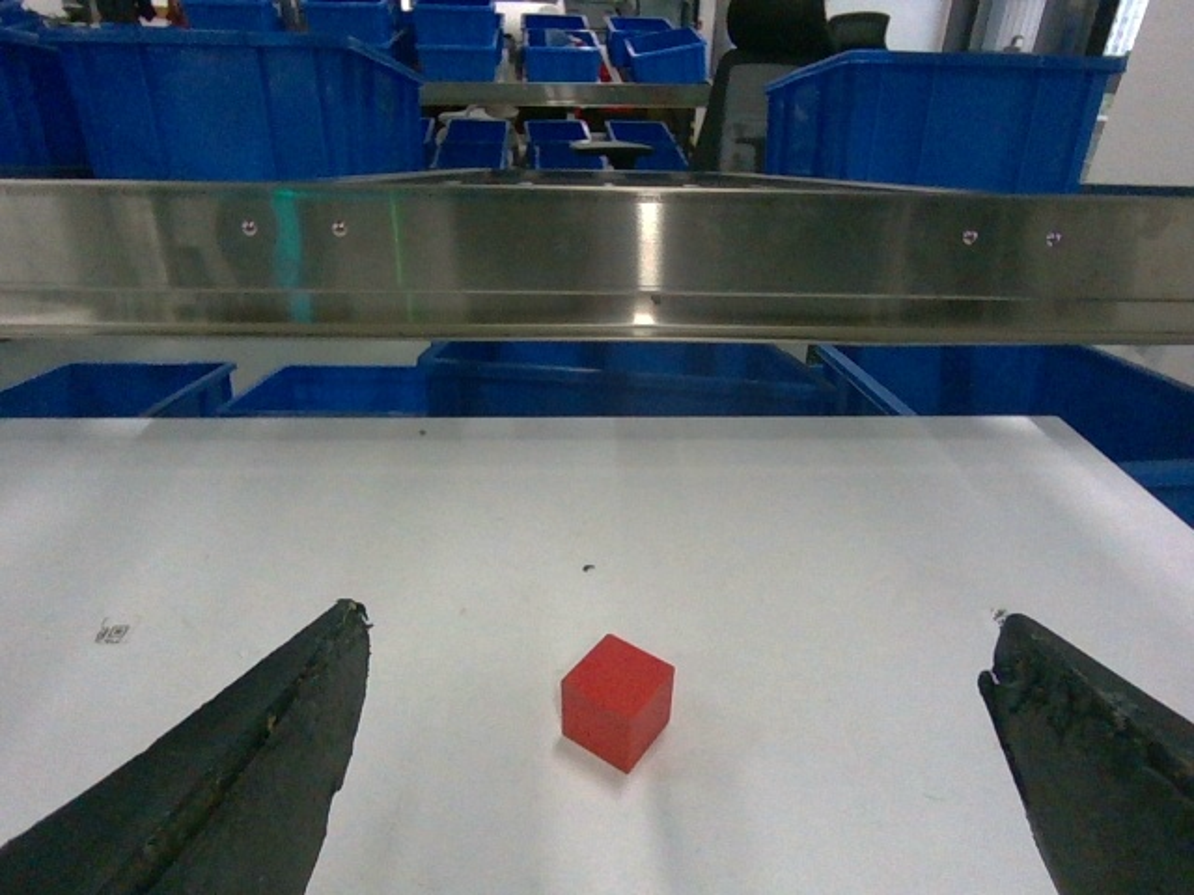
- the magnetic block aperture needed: 4.9 cm
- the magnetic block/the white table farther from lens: the white table
